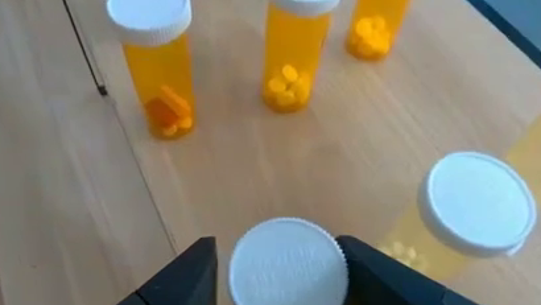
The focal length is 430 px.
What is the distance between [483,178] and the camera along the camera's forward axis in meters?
0.111

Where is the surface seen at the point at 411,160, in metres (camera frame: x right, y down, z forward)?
(0.059, 0.004, 0.185)

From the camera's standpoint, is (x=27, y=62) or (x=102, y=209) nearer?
(x=102, y=209)

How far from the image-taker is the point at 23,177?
32.5cm

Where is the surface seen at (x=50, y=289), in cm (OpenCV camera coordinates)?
(-15.2, 9.5, 28.0)

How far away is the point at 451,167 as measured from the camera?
0.366ft

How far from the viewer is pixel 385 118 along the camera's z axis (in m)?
0.196

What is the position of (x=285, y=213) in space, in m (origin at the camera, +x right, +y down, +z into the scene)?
(0.006, 0.024, 0.167)

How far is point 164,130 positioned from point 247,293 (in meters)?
0.102

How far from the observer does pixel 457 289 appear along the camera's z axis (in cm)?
15.7

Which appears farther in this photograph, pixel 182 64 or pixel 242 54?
pixel 242 54

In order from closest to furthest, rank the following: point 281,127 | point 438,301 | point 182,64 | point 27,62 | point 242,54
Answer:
point 438,301 < point 182,64 < point 281,127 < point 242,54 < point 27,62

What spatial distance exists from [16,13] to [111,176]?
0.224 metres

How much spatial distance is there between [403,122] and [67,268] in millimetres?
242

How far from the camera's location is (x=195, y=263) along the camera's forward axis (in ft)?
0.281

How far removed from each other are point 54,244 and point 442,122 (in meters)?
0.266

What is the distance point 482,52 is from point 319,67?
8.4cm

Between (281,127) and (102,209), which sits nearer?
(281,127)

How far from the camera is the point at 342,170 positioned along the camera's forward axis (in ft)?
0.587

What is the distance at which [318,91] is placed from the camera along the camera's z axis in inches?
7.89

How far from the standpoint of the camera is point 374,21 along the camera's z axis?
0.204m

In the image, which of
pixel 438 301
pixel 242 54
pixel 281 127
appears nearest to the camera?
pixel 438 301

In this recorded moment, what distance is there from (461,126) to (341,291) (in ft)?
0.436
